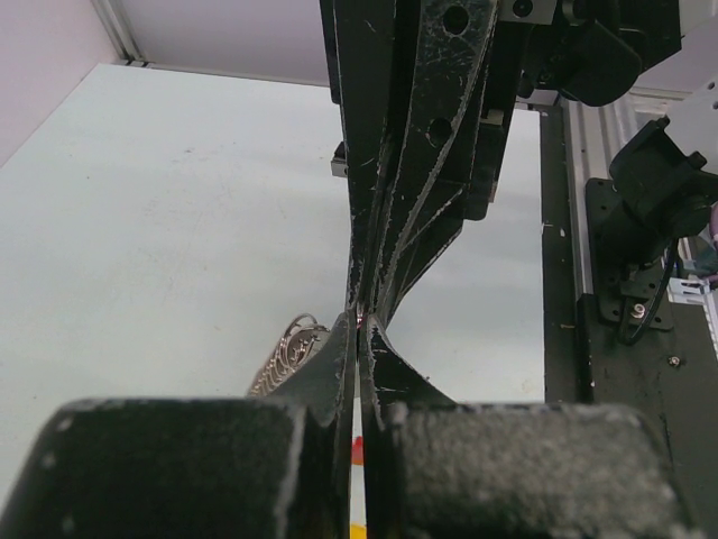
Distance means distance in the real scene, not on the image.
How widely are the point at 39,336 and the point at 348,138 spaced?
0.447 m

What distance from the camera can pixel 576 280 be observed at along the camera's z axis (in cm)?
48.4

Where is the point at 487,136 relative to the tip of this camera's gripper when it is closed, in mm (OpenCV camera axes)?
(51, -72, 24)

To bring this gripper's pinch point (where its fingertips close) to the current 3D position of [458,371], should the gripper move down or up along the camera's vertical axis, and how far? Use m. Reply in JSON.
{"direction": "down", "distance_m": 0.075}

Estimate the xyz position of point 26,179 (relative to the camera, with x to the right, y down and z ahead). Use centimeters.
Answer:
(-43.7, -12.2, 56.3)

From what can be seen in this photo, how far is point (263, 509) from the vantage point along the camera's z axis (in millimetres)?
31

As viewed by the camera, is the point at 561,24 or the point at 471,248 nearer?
the point at 561,24

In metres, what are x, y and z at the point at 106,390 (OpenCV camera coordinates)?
(-0.243, 0.111, 0.410)

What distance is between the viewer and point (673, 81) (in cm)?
62.9

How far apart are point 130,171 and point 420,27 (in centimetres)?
54.6

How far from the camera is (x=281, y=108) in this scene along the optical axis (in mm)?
637

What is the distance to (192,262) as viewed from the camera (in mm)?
489

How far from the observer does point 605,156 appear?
0.567 metres

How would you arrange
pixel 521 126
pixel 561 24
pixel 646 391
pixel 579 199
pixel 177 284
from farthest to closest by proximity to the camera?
pixel 521 126
pixel 579 199
pixel 177 284
pixel 646 391
pixel 561 24

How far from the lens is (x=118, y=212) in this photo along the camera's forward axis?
0.531m

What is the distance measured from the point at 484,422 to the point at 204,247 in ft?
1.657

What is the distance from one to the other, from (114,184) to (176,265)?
167 millimetres

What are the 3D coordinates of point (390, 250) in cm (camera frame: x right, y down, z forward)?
(1.0, -0.8, 15.2)

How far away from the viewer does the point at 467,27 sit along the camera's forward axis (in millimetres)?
129

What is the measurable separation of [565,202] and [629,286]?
146 mm

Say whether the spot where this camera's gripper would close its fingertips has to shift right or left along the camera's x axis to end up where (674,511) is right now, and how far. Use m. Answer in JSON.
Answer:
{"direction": "right", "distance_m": 0.024}

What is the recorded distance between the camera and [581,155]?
0.576 m

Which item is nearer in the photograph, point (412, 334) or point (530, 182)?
point (412, 334)

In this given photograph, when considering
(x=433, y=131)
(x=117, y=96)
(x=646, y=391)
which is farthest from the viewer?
(x=117, y=96)

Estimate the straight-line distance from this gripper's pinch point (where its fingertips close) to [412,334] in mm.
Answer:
296

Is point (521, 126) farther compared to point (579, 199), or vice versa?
point (521, 126)

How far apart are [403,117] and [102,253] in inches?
18.38
